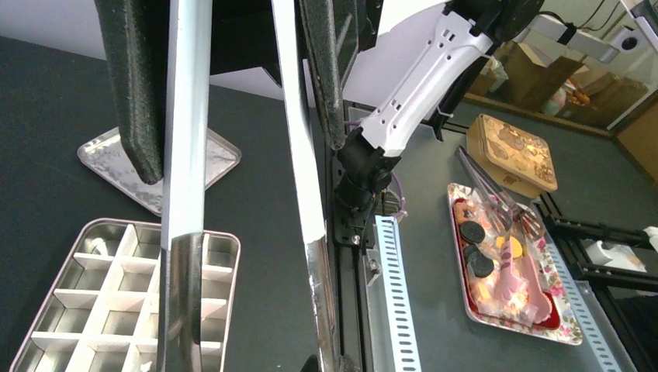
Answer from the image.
- In this picture, how far from the camera is the point at 583,160, in centimetres? Round it. Don't use digits.
- Two hundred sixty-nine centimetres
- Determine whether the point at 142,201 is positioned farther from the camera than the point at 281,154. (Y/N)
- N
- Could you estimate how far the point at 619,326 is from the camera, in centimetres? Round it. Don't use digits.
- Sixty-one centimetres
